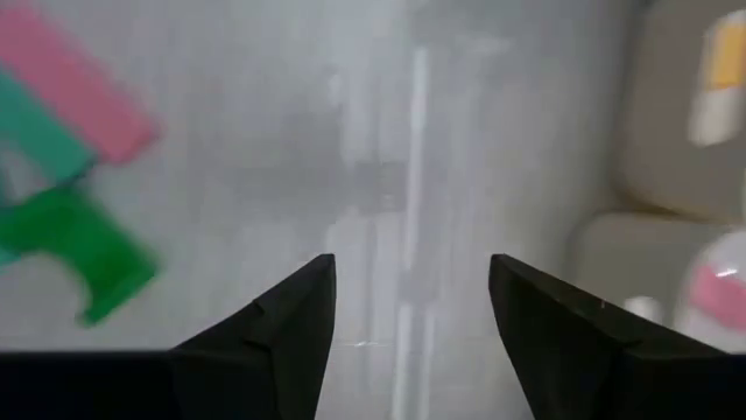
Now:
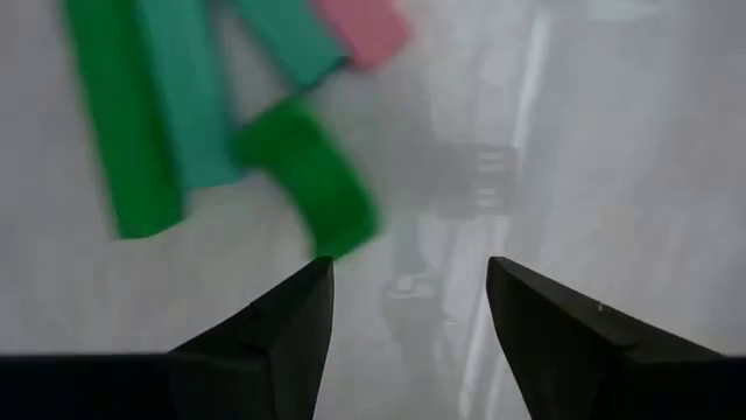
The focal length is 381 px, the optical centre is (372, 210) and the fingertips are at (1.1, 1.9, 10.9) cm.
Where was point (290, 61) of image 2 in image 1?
[47, 162]
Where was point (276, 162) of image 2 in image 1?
[49, 238]
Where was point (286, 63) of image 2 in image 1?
[42, 164]
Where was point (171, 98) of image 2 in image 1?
out of view
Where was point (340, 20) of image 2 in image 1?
[86, 127]
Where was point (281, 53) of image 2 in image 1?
[35, 155]
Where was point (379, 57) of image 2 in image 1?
[129, 150]
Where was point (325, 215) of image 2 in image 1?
[97, 269]
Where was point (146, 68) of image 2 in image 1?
out of view
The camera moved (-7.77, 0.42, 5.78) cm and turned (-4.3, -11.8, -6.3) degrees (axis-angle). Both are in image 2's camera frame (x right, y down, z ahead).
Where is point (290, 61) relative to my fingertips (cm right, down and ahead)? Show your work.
Same point in image 1: (47, 162)
Lens distortion: small
With the camera's turn undone = (47, 162) rotated by (4.3, 11.8, 6.3) degrees = (168, 114)
Parallax in x = 168 - 290 = -122 px
Pixels from centre = 168 - 372 = -204 px
Depth = (focal length · move right - pixels from centre · move ahead) / parallax = (381 · (-7.77) - (-204) · 5.78) / (-122) = (-2960.37 - (-1179.12)) / (-122) = -1781.25 / (-122) = 14.6 cm
Right of the camera = (x - centre x) · depth / focal length = (290 - 372) · 14.6 / 381 = -3.1 cm
Down from the camera = (y - centre y) · depth / focal length = (61 - 210) · 14.6 / 381 = -5.7 cm
From the fingertips = (right, down, depth) - fingertips = (-3.1, -5.7, 14.6) - (1.1, 1.9, 10.9) = (-4.2, -7.6, 3.7) cm
If I closed now, would that point be between the fingertips? no
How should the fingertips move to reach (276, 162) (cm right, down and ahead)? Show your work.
Same point in image 1: (49, 238)
Lens distortion: small
With the camera's turn undone = (49, 238) rotated by (4.3, 11.8, 6.3) degrees = (166, 181)
Parallax in x = 166 - 276 = -110 px
Pixels from centre = 166 - 372 = -206 px
Depth = (focal length · move right - pixels from centre · move ahead) / parallax = (381 · (-7.77) - (-206) · 5.78) / (-110) = (-2960.37 - (-1190.68)) / (-110) = -1769.69 / (-110) = 16.1 cm
Right of the camera = (x - centre x) · depth / focal length = (276 - 372) · 16.1 / 381 = -4.1 cm
Down from the camera = (y - centre y) · depth / focal length = (162 - 210) · 16.1 / 381 = -2.0 cm
From the fingertips = (right, down, depth) - fingertips = (-4.1, -2.0, 16.1) - (1.1, 1.9, 10.9) = (-5.2, -3.9, 5.2) cm
If I closed now, would that point be between the fingertips? no
